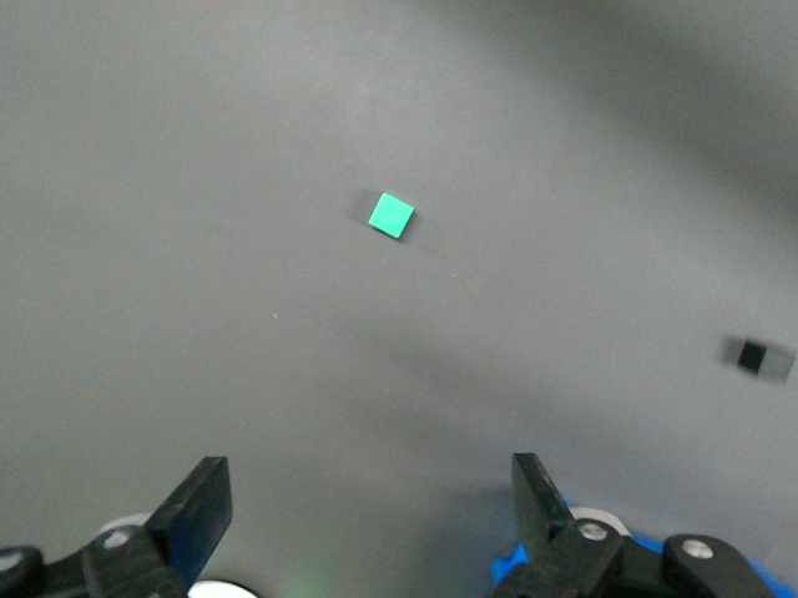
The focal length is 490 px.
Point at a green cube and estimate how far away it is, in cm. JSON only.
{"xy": [392, 214], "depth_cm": 50.3}
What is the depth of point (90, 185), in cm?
53.4
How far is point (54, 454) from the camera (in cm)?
61.5
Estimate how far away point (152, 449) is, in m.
0.609
